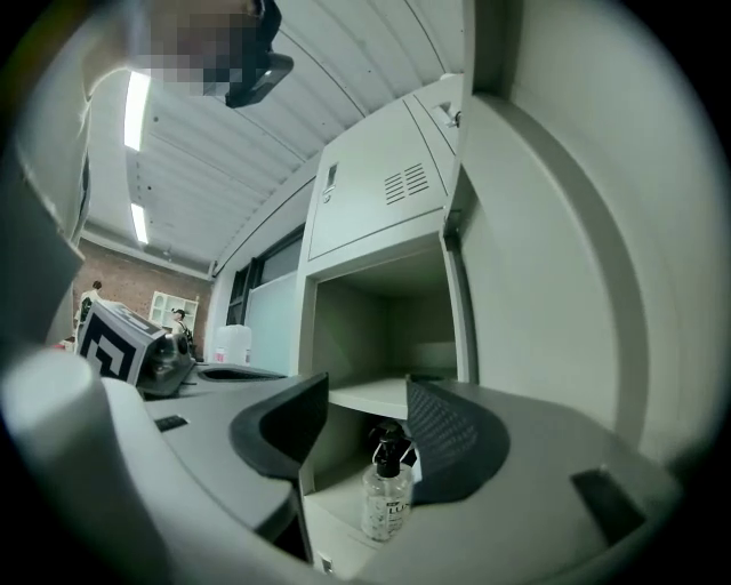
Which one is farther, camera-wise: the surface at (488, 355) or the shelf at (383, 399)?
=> shelf at (383, 399)
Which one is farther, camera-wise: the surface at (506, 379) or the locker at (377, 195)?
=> locker at (377, 195)
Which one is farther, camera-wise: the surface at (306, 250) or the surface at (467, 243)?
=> surface at (306, 250)
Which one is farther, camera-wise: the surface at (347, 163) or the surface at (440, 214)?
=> surface at (347, 163)
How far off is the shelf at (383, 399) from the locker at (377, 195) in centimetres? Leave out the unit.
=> 31.8
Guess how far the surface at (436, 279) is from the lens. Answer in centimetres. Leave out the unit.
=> 40.2
